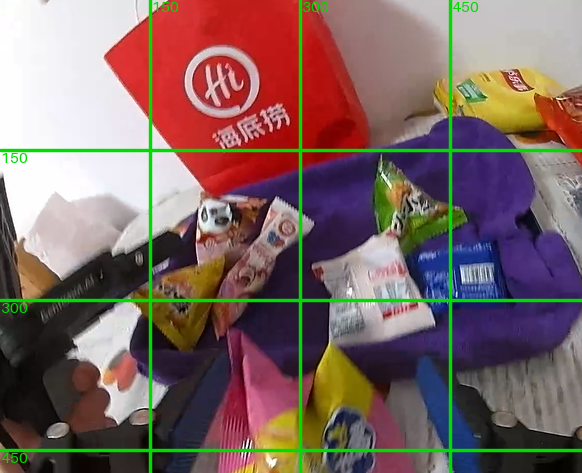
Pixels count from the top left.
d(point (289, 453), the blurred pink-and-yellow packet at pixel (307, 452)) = 0.7 cm
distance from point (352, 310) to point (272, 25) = 26.8 cm
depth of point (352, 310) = 19.4 cm
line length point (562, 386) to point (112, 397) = 38.6 cm
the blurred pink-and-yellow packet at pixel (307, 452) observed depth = 9.9 cm
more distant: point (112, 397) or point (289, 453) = point (112, 397)
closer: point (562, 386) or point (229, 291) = point (562, 386)
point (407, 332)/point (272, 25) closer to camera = point (407, 332)
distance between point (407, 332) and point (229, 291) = 14.6 cm
